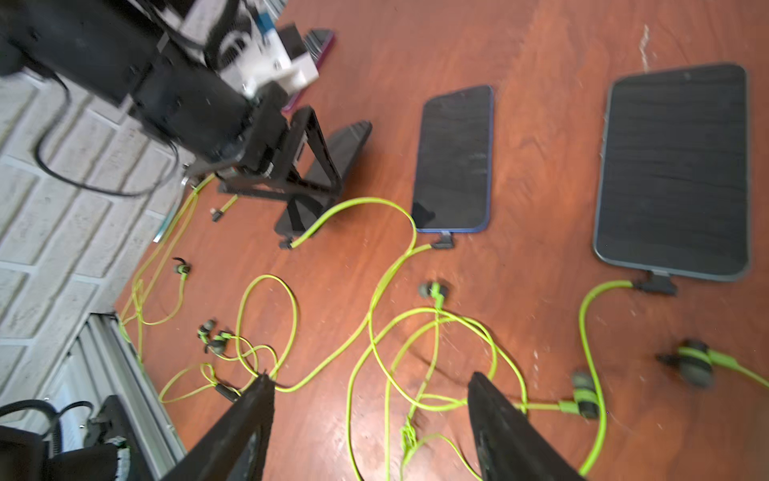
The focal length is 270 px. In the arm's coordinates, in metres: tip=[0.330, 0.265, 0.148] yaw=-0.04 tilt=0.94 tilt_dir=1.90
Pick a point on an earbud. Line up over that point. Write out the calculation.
Earbud: pixel (433, 290)
Going straight down, the gripper lands at: (451, 372)
Offset right in the image ≈ -0.007 m
Offset up in the image ≈ 0.058 m
Image right, in the arm's axes = (cos(yaw), sin(yaw)) = (cos(-0.04), sin(-0.04)) = (0.999, -0.040)
Image up, in the arm's axes = (-sin(yaw), cos(yaw)) = (0.040, 0.999)
Move = offset right * image right + offset up * image up = -0.007 * (0.999, -0.040) + 0.058 * (0.040, 0.999) = (-0.005, 0.058) m
New position = tip + move = (0.330, 0.265) + (-0.005, 0.058) = (0.325, 0.323) m
Length of the move = sqrt((-0.005)^2 + 0.058^2) = 0.058 m
Lined up before moving (within 0.02 m)? 0.058 >= 0.02, so no
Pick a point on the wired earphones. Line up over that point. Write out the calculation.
Wired earphones: pixel (365, 201)
Going straight down, the gripper lands at: (451, 372)
Offset right in the image ≈ -0.075 m
Offset up in the image ≈ 0.155 m
Image right, in the arm's axes = (cos(yaw), sin(yaw)) = (cos(-0.04), sin(-0.04)) = (0.999, -0.040)
Image up, in the arm's axes = (-sin(yaw), cos(yaw)) = (0.040, 0.999)
Move = offset right * image right + offset up * image up = -0.075 * (0.999, -0.040) + 0.155 * (0.040, 0.999) = (-0.069, 0.158) m
New position = tip + move = (0.330, 0.265) + (-0.069, 0.158) = (0.261, 0.423) m
Length of the move = sqrt((-0.069)^2 + 0.158^2) = 0.172 m
Lined up before moving (within 0.02 m)? 0.172 >= 0.02, so no
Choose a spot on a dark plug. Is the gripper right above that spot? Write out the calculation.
Dark plug: pixel (285, 243)
Going straight down, the gripper lands at: (451, 372)
Offset right in the image ≈ -0.166 m
Offset up in the image ≈ 0.117 m
Image right, in the arm's axes = (cos(yaw), sin(yaw)) = (cos(-0.04), sin(-0.04)) = (0.999, -0.040)
Image up, in the arm's axes = (-sin(yaw), cos(yaw)) = (0.040, 0.999)
Move = offset right * image right + offset up * image up = -0.166 * (0.999, -0.040) + 0.117 * (0.040, 0.999) = (-0.161, 0.124) m
New position = tip + move = (0.330, 0.265) + (-0.161, 0.124) = (0.169, 0.389) m
Length of the move = sqrt((-0.161)^2 + 0.124^2) = 0.203 m
Lined up (within 0.02 m)? 0.203 >= 0.02, so no
